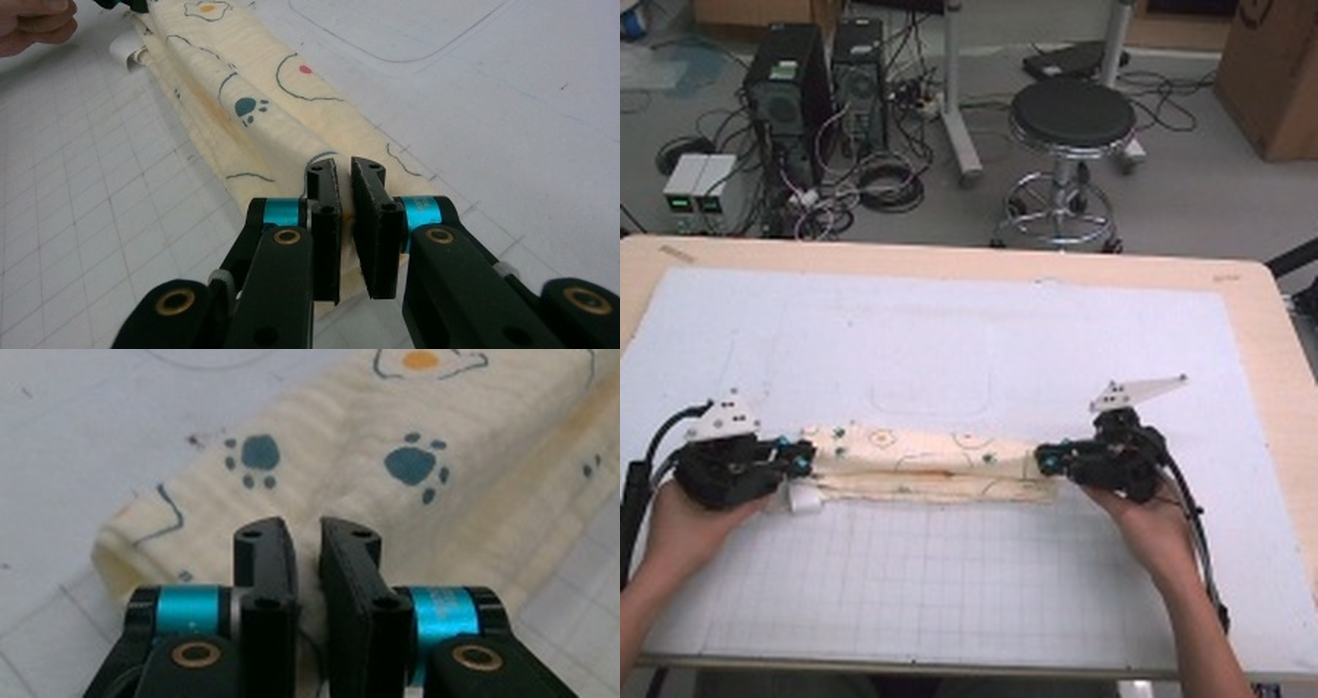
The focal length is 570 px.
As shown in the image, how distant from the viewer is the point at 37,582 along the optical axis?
13.2cm

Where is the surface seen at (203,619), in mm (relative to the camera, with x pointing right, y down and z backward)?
(-15, 14, -80)

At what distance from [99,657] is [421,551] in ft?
0.248

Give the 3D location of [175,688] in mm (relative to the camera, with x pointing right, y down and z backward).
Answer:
(-15, 18, -61)

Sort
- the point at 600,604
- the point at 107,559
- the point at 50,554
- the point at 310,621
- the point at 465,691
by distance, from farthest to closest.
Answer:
the point at 600,604 → the point at 50,554 → the point at 107,559 → the point at 310,621 → the point at 465,691

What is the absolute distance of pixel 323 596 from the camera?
0.310 ft

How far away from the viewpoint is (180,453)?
16.6cm

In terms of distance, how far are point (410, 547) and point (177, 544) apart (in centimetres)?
4.8

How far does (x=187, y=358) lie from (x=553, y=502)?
124 mm

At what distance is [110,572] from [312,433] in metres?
0.058

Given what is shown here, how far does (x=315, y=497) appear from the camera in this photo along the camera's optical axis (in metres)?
0.122

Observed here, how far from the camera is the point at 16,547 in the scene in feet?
0.449

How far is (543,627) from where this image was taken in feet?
0.490

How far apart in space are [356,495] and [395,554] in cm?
1.5

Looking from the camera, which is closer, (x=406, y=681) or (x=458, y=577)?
(x=406, y=681)

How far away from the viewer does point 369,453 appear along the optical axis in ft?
0.403

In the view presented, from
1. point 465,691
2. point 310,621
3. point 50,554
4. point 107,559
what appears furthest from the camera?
point 50,554

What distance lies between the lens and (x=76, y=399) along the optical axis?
173 mm

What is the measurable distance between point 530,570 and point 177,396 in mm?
117

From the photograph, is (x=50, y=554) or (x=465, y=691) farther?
(x=50, y=554)

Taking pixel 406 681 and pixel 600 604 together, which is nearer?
pixel 406 681

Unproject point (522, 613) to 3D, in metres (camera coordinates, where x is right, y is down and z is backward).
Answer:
(0.053, 0.023, -0.147)

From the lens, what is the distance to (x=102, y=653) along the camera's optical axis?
12.4cm
